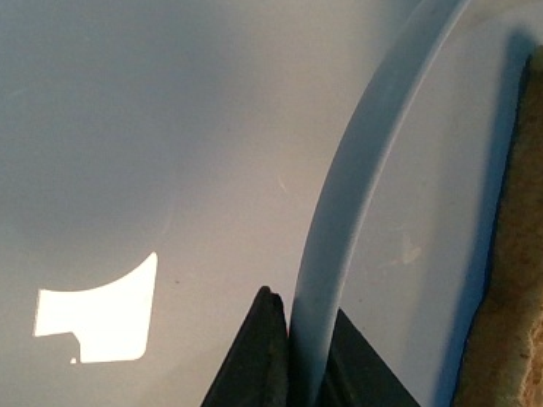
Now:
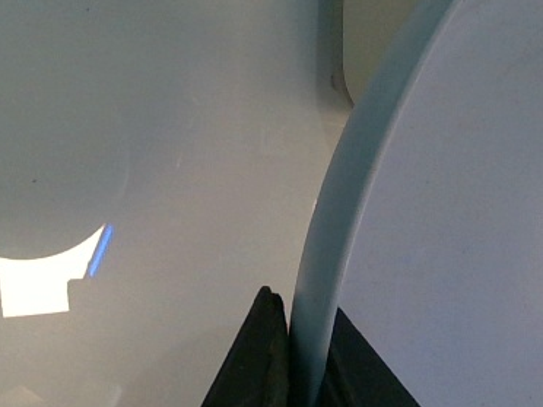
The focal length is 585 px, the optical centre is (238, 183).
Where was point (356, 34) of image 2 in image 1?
hidden
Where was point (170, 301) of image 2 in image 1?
hidden
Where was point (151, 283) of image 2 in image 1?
hidden
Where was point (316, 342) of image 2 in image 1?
on the gripper
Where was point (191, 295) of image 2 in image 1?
hidden
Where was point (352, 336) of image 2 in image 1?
on the gripper
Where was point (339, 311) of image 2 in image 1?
on the gripper
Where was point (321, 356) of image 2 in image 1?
on the gripper
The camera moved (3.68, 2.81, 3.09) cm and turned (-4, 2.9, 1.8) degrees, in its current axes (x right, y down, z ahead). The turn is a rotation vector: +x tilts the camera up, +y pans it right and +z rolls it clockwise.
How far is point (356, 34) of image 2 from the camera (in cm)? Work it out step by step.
Match in image 1: hidden, so can't triangulate
Depth by eye ≈ 36.1 cm
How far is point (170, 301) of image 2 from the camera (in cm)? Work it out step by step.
Match in image 1: hidden, so can't triangulate
Depth by eye ≈ 34.2 cm
